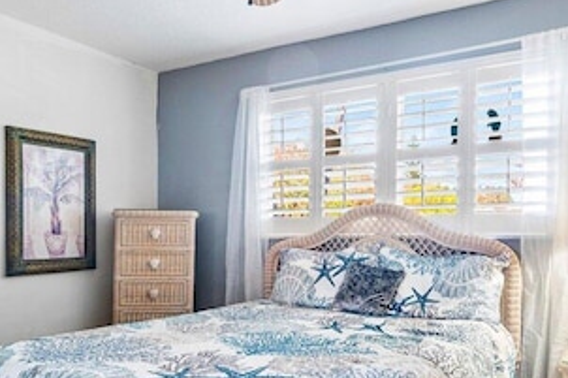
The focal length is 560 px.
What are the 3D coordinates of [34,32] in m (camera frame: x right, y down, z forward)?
(-1.64, -1.02, 3.69)

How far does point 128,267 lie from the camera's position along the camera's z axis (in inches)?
151

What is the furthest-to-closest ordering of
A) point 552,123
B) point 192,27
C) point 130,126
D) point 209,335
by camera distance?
1. point 130,126
2. point 192,27
3. point 552,123
4. point 209,335

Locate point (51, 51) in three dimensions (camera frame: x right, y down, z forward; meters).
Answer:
(-1.58, -0.92, 3.81)

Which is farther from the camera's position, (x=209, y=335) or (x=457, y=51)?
(x=457, y=51)

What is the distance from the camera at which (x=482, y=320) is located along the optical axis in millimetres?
2712

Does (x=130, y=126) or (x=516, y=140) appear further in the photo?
(x=130, y=126)

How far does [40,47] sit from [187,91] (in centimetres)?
117

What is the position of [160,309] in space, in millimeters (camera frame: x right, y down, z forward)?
(-863, 844, 3853)

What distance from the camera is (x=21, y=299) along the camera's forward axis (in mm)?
3520

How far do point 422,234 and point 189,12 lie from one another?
1.94m

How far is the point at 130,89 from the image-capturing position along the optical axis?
4454 mm

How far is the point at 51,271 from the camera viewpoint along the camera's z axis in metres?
3.71

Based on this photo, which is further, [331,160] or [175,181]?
[175,181]

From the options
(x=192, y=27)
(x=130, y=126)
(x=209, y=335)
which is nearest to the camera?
(x=209, y=335)

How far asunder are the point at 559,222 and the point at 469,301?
0.68 m

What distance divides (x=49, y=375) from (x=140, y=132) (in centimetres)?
300

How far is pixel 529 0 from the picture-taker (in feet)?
10.6

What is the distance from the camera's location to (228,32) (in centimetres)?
382

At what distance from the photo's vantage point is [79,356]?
6.28ft

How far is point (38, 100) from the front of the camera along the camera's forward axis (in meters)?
3.71

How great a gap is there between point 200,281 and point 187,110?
138cm

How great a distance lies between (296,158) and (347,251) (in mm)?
909
